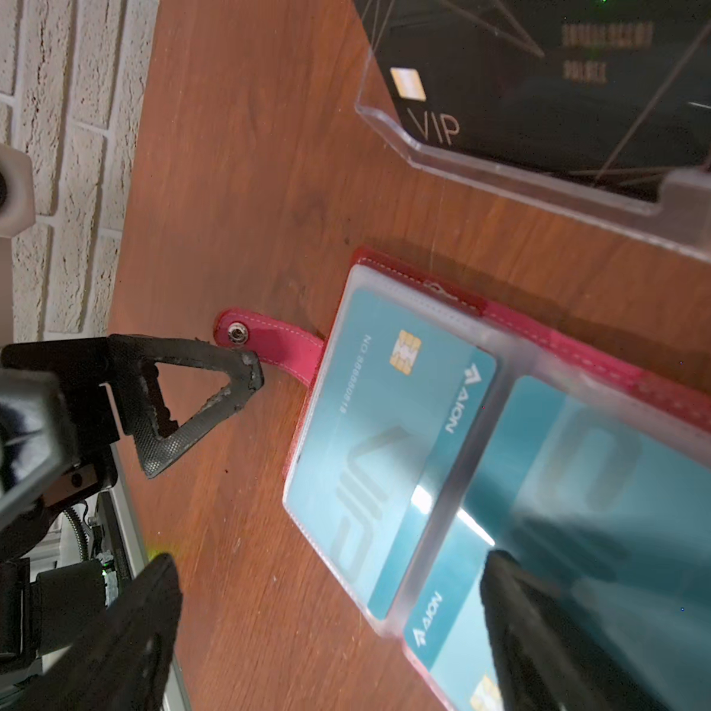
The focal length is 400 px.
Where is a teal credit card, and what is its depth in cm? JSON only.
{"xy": [397, 401], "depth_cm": 12.0}
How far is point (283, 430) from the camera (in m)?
0.198
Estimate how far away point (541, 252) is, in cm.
10.8
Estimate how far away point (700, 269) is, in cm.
8.4
